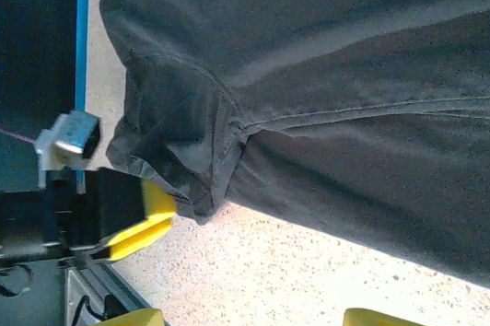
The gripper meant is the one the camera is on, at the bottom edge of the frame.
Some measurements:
> Robot self-check: advance 11 cm in gripper direction; still short of the smooth grey cloth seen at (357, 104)? Write 1 for yes and 0 for no.
1
> do i go right to grab the smooth grey cloth? Write 1 for yes and 0 for no.
1
> Where does the smooth grey cloth lie vertically with respect to the gripper's line of approach, according to the wrist camera? No need to be exact.
Jog 2 cm up.
